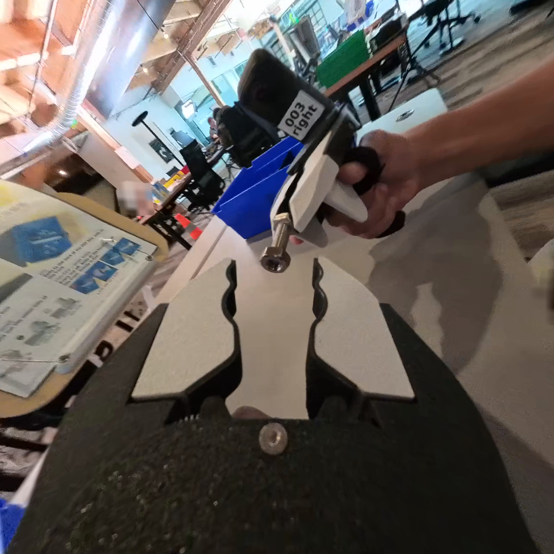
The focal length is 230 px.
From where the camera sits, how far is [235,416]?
0.251m

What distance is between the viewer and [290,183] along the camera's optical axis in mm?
201

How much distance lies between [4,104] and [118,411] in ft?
21.849

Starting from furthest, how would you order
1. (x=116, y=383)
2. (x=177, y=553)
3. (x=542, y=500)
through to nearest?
(x=542, y=500), (x=116, y=383), (x=177, y=553)

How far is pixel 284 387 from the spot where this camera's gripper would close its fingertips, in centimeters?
15.8

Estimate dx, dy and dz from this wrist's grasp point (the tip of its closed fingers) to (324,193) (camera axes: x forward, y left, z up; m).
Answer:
(0.010, -0.032, 0.045)

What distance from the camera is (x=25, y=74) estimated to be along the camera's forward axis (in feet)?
12.782

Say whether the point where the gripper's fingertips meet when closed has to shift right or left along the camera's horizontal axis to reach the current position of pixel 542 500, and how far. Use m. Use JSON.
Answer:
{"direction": "right", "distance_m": 0.132}

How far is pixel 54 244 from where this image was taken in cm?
38.8

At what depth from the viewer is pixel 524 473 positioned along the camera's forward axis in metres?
0.123

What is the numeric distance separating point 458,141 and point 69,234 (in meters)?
0.576

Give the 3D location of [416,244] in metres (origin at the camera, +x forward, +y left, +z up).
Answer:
(0.260, -0.157, 0.037)

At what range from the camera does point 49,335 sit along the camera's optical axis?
1.068ft

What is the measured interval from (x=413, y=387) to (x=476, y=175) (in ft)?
1.067

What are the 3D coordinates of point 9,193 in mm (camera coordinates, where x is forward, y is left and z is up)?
(408, 469, 146)

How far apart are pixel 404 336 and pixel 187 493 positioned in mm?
72

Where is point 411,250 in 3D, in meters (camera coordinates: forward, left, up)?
(0.259, -0.149, 0.029)

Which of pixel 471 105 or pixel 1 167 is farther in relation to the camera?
pixel 1 167

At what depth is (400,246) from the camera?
0.273 m

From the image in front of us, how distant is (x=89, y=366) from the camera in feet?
4.866

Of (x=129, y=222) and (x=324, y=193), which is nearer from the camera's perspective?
(x=324, y=193)

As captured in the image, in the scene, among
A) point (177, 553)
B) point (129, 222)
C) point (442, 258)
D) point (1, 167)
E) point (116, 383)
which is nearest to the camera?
point (177, 553)

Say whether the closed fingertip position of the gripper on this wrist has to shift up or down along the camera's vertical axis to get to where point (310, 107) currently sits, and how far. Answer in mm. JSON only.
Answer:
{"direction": "up", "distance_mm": 152}

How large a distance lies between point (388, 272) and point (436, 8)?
4.109 metres

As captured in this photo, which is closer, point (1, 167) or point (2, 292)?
point (2, 292)

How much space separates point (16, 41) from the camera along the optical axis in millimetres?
3168

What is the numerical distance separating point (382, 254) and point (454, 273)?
3.14 inches
